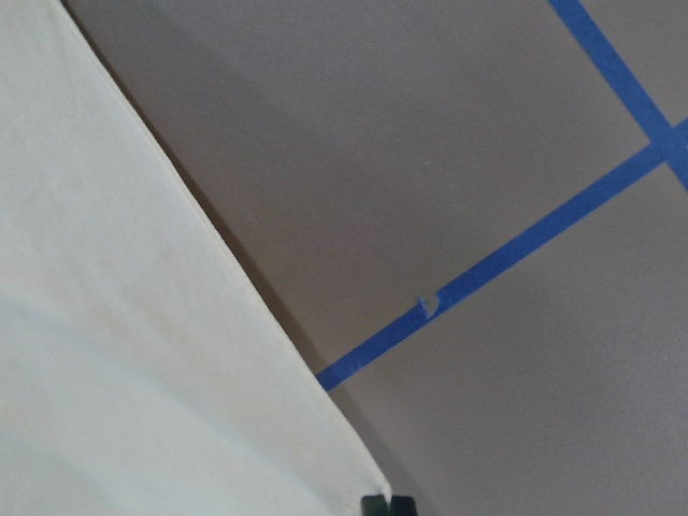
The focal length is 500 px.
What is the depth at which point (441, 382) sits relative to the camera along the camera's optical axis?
0.784ft

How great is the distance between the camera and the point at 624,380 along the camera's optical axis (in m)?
0.227

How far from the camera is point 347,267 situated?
0.794 feet

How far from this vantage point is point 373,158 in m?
0.236

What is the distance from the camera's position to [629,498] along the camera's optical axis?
0.761ft

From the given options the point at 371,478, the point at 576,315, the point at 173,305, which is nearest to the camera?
the point at 371,478

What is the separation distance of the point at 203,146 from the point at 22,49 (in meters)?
0.110

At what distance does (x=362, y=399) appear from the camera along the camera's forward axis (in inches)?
9.69

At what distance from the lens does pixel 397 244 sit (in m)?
0.237

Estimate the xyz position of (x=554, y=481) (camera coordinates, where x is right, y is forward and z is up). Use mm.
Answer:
(99, 235, -107)

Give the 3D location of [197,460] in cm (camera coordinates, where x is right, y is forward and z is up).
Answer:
(-7.3, 24.6, -10.1)

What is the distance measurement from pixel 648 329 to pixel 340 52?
0.623ft

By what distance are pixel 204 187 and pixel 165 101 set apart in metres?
0.048

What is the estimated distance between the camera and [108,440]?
10.23 inches

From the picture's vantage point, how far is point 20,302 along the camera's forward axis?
0.264 metres

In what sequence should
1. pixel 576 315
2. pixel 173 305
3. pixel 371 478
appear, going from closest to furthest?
pixel 371 478 → pixel 576 315 → pixel 173 305

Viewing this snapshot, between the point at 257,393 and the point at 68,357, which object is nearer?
the point at 257,393

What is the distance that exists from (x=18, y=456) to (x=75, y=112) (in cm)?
18.9

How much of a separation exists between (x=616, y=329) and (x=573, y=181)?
70 millimetres

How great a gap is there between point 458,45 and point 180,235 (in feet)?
0.528

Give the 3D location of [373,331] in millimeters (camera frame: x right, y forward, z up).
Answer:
(14, 243, -37)

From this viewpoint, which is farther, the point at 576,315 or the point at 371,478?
the point at 576,315
